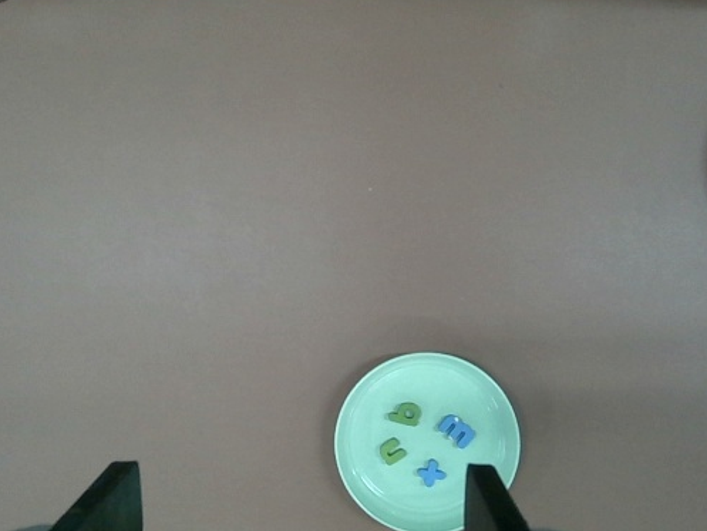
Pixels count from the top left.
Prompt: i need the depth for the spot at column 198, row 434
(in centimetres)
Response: 62.2 centimeters

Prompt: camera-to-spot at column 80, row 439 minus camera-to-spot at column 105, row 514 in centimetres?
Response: 49.7 centimeters

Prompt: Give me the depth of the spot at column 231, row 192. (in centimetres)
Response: 63.5 centimeters

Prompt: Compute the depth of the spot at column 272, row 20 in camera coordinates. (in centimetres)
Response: 64.5 centimeters

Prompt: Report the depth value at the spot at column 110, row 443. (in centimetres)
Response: 62.2 centimeters

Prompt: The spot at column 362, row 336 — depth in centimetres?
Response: 62.7 centimeters

